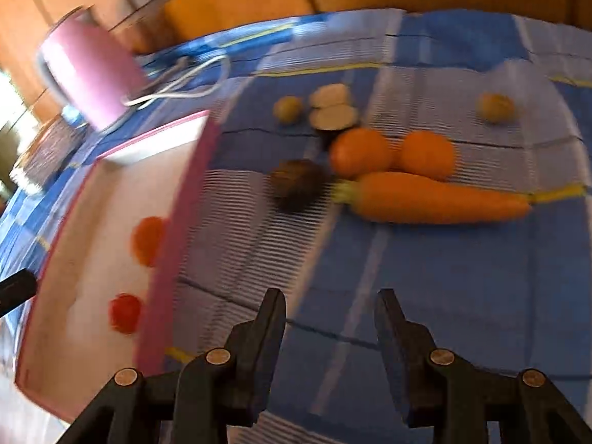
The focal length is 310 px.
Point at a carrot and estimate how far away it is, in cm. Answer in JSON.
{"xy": [377, 196], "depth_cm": 17.9}
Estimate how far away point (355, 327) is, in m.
0.157
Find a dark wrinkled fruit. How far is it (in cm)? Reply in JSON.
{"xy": [298, 182], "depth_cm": 20.8}
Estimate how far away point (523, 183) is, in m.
0.179
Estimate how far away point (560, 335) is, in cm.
11.6
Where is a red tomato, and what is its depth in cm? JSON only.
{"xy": [124, 309], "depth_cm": 17.1}
